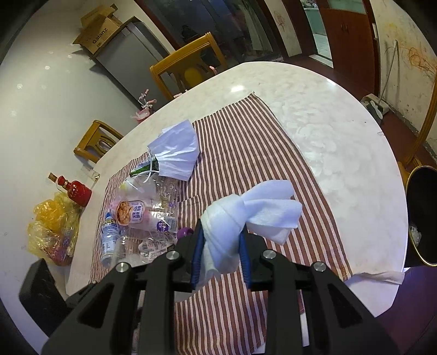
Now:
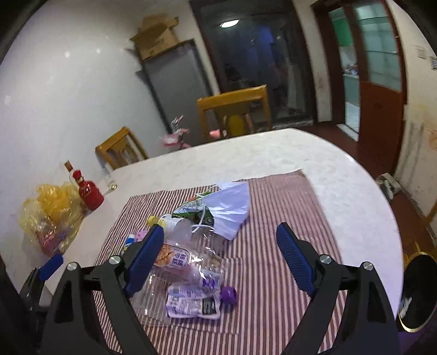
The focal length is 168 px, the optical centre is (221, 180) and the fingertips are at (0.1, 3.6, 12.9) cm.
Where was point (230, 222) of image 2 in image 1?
[179, 162]
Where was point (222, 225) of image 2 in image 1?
[170, 167]
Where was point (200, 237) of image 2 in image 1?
[157, 187]
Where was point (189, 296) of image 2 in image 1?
[156, 249]
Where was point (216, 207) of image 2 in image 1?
[163, 152]
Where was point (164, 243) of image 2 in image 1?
[123, 201]
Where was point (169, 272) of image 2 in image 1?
[135, 229]
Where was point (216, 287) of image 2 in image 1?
[171, 230]
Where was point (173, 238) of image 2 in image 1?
[131, 195]
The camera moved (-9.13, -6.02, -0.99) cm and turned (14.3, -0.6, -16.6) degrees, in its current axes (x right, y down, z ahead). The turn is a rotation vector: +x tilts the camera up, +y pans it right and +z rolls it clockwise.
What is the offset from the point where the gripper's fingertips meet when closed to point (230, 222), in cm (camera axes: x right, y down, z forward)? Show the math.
Same point in image 1: (179, 162)
Lens distortion: small
With the camera's turn undone = (179, 162) rotated by (-14.3, 0.6, 16.6) degrees = (182, 193)
Parallax in x = 182 - 230 = -48 px
Pixels from centre = 182 - 221 = -39 px
Depth = (focal length * move right - pixels from centre * move ahead) / parallax = (168 * (-9.13) - (-39) * (-0.99)) / (-48) = (-1533.84 - 38.61) / (-48) = -1572.45 / (-48) = 32.8 cm
Right of the camera: about 1.8 cm
Down from the camera: about 8.4 cm
From the fingertips = (right, down, depth) - fingertips = (1.8, 8.4, 32.8) - (0.1, 3.6, 12.9) = (1.7, 4.8, 19.9) cm
Between the fingers? no
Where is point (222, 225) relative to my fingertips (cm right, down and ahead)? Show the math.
Same point in image 1: (170, 167)
Lens distortion: small
With the camera's turn undone = (170, 167) rotated by (-14.3, 0.6, 16.6) degrees = (172, 195)
Parallax in x = 172 - 222 = -50 px
Pixels from centre = 172 - 221 = -49 px
Depth = (focal length * move right - pixels from centre * move ahead) / parallax = (168 * (-9.13) - (-49) * (-0.99)) / (-50) = (-1533.84 - 48.51) / (-50) = -1582.35 / (-50) = 31.6 cm
Right of the camera = (x - centre x) * depth / focal length = (222 - 221) * 31.6 / 168 = 0.2 cm
Down from the camera = (y - centre y) * depth / focal length = (225 - 180) * 31.6 / 168 = 8.5 cm
From the fingertips = (right, down, depth) - fingertips = (0.2, 8.5, 31.6) - (0.1, 3.6, 12.9) = (0.1, 4.9, 18.7) cm
Between the fingers? no
